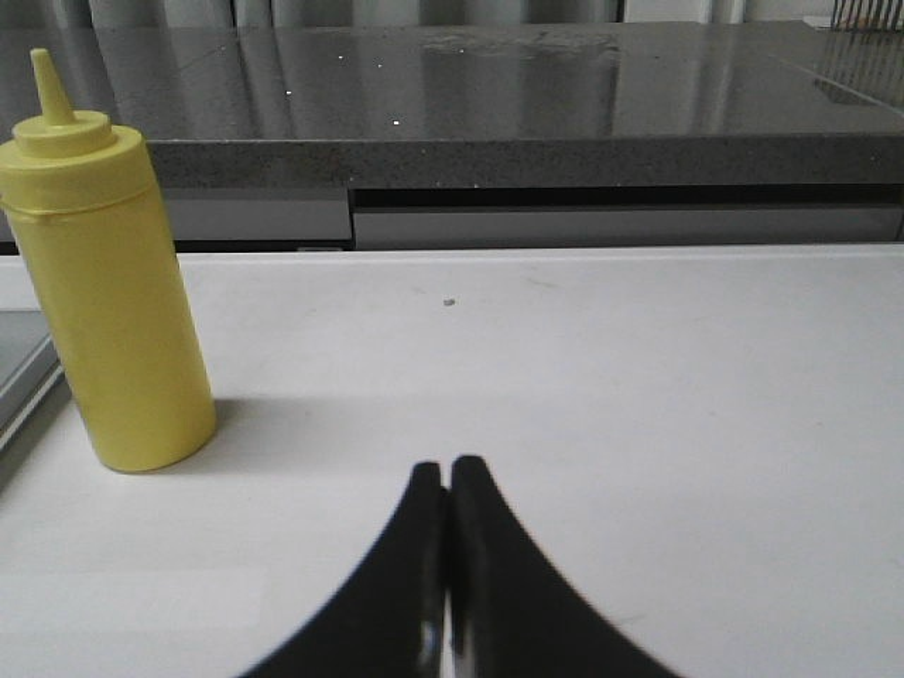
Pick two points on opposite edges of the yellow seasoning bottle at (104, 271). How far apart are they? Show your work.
Physical span ~ 20.0 cm
Edge pixels: (34, 49), (166, 465)
Span in the image = sqrt((166 - 34)**2 + (465 - 49)**2) = 436 px
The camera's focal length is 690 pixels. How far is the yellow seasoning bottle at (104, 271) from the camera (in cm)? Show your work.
Depth = focal length * physical span / span in the image = 690 * 20.0 / 436 = 31.7 cm
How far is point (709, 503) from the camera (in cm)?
33.4
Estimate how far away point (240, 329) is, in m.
0.49
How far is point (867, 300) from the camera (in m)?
0.50
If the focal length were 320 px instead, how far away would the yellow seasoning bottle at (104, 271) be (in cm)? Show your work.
Depth = focal length * physical span / span in the image = 320 * 20.0 / 436 = 14.7 cm
